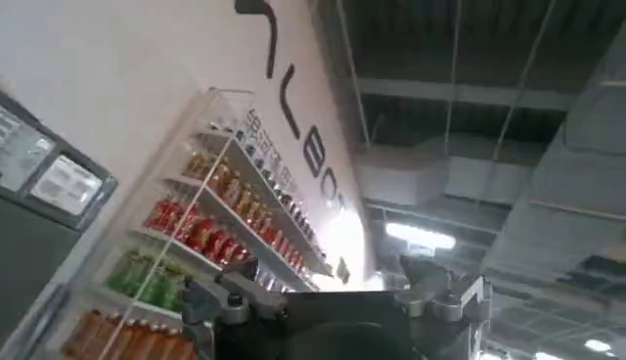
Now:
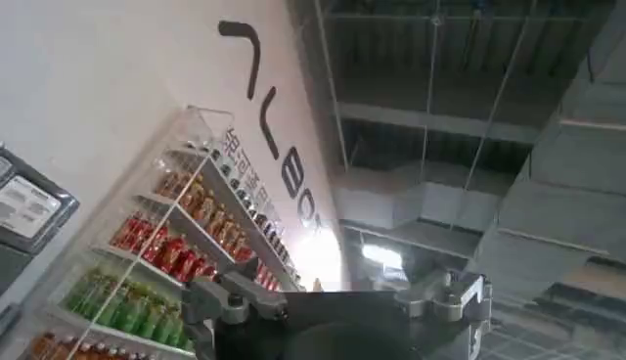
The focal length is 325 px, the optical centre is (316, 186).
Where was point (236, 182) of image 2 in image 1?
[260, 162]
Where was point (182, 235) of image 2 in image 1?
[211, 216]
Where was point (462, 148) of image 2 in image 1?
[489, 119]
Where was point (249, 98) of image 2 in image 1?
[269, 77]
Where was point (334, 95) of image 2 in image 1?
[353, 70]
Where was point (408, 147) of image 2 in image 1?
[431, 121]
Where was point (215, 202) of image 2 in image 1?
[241, 183]
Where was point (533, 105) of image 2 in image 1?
[568, 68]
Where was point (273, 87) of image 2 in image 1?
[291, 64]
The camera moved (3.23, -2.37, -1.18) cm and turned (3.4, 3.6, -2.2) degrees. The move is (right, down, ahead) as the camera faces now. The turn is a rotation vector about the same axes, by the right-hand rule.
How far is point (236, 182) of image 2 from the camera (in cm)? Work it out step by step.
Same point in image 1: (260, 162)
Lens distortion: small
With the camera's turn undone = (260, 162) rotated by (-3.4, -3.6, 2.2) degrees = (240, 179)
Disparity in x = 240 - 236 = 4 px, too small to triangulate
Depth by eye ≈ 217.0 cm
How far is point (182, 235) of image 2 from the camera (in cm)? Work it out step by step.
Same point in image 1: (211, 216)
Lens distortion: small
With the camera's turn undone = (211, 216) rotated by (-3.4, -3.6, 2.2) degrees = (186, 232)
Disparity in x = 186 - 182 = 4 px, too small to triangulate
Depth by eye ≈ 198.5 cm
